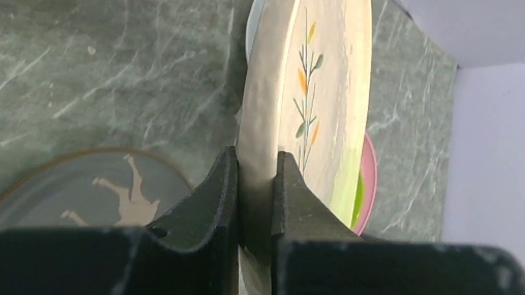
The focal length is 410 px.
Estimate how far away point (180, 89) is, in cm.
42.1
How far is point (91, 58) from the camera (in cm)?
35.8
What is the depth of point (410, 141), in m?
0.77
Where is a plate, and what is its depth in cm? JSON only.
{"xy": [106, 186], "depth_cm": 33.3}
